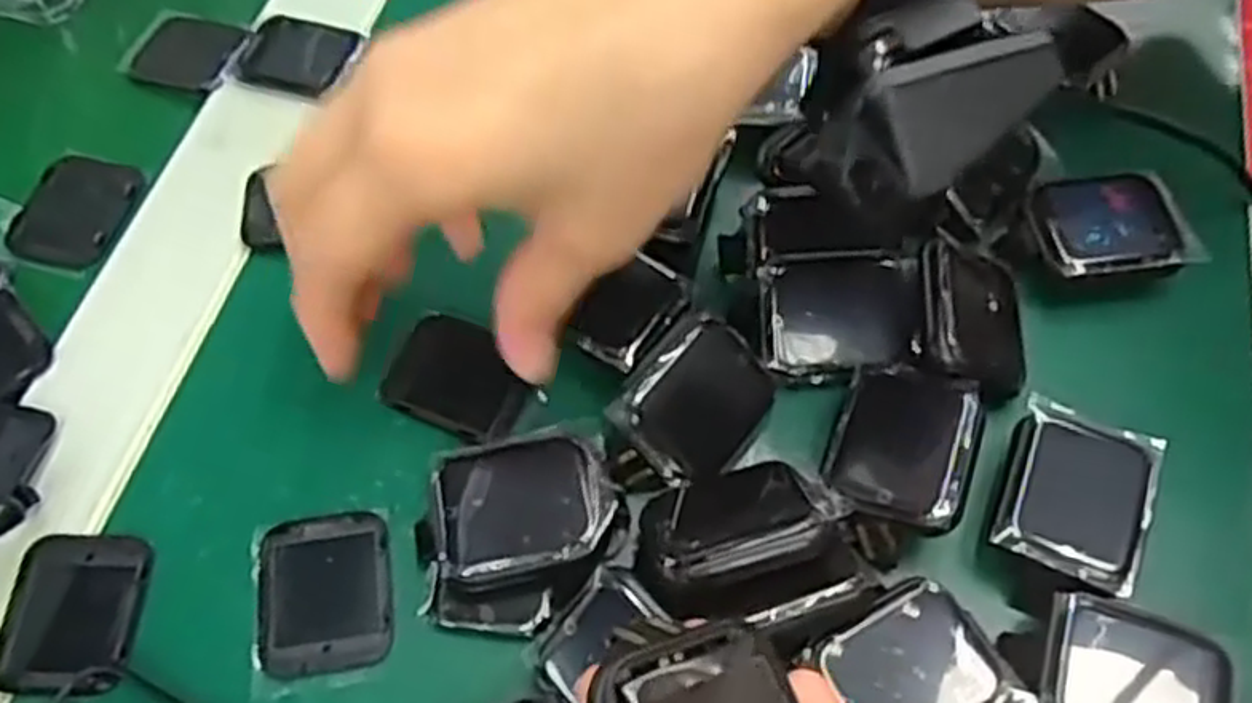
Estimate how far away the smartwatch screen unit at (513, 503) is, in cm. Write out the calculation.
Endpoints: (433, 507), (617, 507)
True size ≈ 4.6 cm
Size in pixels = 617 - 433 = 184 px
Focal length ≈ 1010 px
Depth = focal length × true size / size in pixels = 1010 × 4.6 / 184 = 25.2 cm
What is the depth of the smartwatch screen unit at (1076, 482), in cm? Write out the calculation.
Endpoints: (1004, 470), (1151, 522)
True size ≈ 4.0 cm
Size in pixels = √((1151 - 1004)² + (522 - 470)²) = 156 px
Depth = focal length × true size / size in pixels = 1010 × 4.0 / 156 = 25.9 cm
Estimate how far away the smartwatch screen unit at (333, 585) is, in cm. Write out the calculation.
Endpoints: (326, 515), (326, 674)
True size ≈ 4.0 cm
Size in pixels = 674 - 515 = 159 px
Depth = focal length × true size / size in pixels = 1010 × 4.0 / 159 = 25.4 cm
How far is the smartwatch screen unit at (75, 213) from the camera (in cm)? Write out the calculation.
Endpoints: (108, 162), (39, 263)
True size ≈ 4.0 cm
Size in pixels = √((108 - 39)² + (263 - 162)²) = 122 px
Depth = focal length × true size / size in pixels = 1010 × 4.0 / 122 = 33.1 cm
